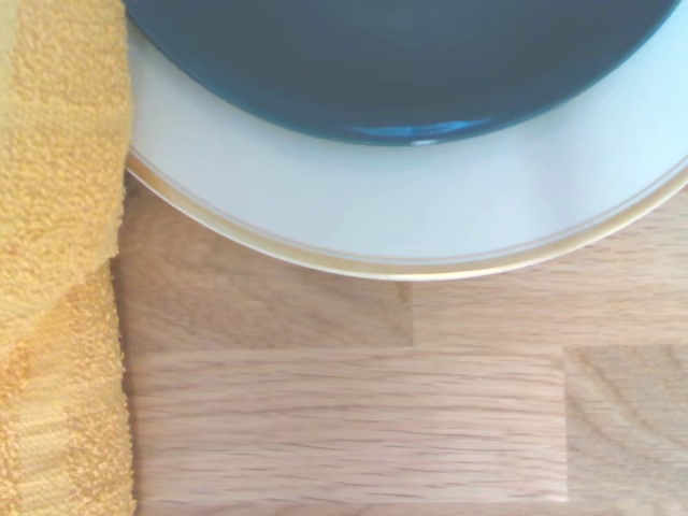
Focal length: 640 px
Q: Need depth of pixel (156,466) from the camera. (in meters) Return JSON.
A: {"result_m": 0.206}
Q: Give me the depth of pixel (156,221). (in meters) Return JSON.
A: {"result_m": 0.208}
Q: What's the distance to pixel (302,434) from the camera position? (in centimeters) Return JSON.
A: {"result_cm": 20.6}
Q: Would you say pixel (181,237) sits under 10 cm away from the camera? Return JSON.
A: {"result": false}
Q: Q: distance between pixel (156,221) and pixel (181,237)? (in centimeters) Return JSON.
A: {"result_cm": 0.9}
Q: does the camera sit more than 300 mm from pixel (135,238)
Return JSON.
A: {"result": false}
